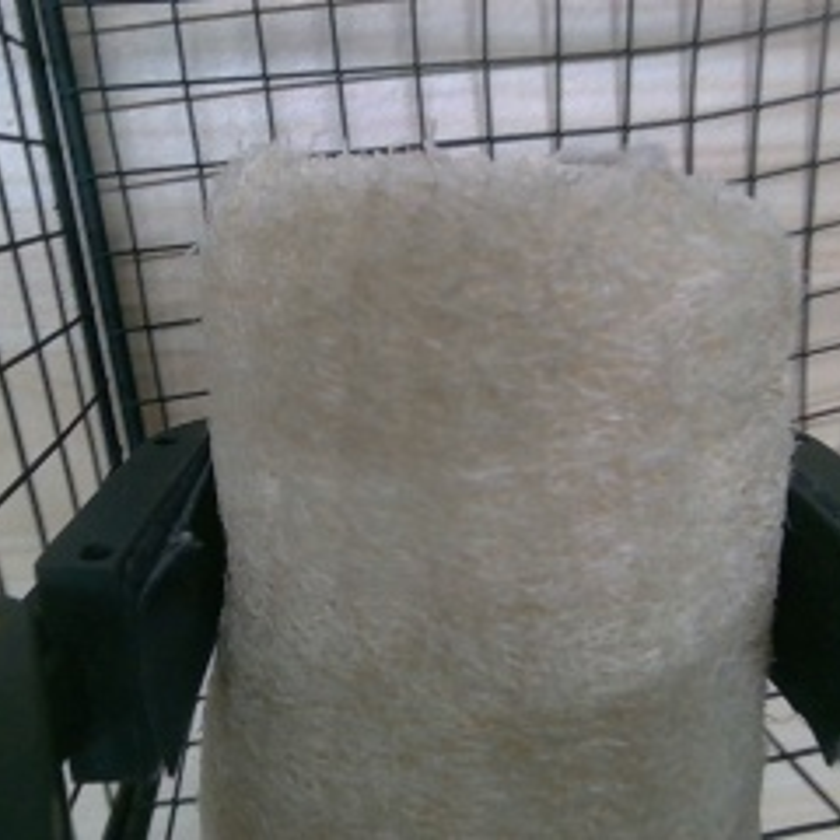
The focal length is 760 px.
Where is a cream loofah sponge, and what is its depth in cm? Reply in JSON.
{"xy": [505, 327], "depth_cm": 6.2}
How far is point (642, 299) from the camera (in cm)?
6.2
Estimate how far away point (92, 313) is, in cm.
13.2
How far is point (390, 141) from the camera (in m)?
0.13
